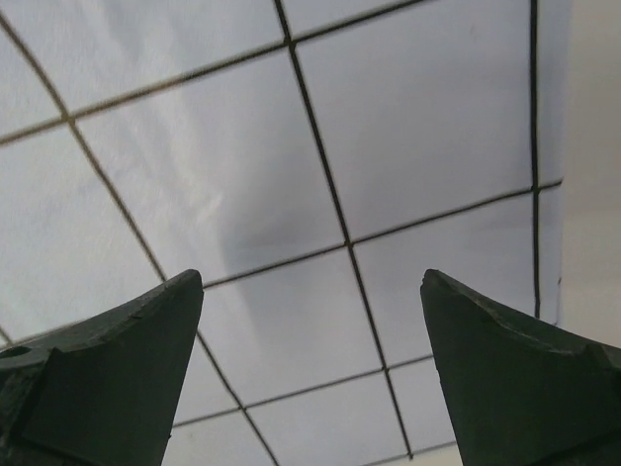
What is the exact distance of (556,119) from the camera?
15.1 cm

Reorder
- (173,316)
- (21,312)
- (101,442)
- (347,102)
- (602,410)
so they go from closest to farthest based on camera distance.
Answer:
1. (602,410)
2. (101,442)
3. (173,316)
4. (347,102)
5. (21,312)

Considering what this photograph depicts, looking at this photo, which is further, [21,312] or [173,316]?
[21,312]

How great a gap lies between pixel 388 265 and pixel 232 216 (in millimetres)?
73

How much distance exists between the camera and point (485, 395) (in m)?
0.095

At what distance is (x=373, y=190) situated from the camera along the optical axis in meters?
0.160

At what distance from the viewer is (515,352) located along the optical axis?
80 millimetres

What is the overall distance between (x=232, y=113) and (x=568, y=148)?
0.136 metres

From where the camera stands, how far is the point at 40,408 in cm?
6.2

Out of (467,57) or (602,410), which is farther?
(467,57)

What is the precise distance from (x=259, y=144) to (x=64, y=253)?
0.314 feet

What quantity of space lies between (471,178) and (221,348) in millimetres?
142

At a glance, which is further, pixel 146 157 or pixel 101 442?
pixel 146 157

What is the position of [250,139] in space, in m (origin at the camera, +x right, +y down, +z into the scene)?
(-0.023, -0.035, 0.146)

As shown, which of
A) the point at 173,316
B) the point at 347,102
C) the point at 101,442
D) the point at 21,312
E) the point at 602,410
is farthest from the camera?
the point at 21,312

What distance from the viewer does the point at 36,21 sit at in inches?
4.88

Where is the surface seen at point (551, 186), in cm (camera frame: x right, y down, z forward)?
(10.4, -2.0, 16.5)

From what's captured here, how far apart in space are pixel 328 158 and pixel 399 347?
111 mm

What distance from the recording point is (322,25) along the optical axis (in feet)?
0.426

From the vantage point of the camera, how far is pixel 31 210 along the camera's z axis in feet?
0.502

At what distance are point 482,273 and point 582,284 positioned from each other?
0.057m

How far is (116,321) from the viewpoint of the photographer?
9.4 centimetres

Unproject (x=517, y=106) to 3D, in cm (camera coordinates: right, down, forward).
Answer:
(8.0, -4.9, 14.7)
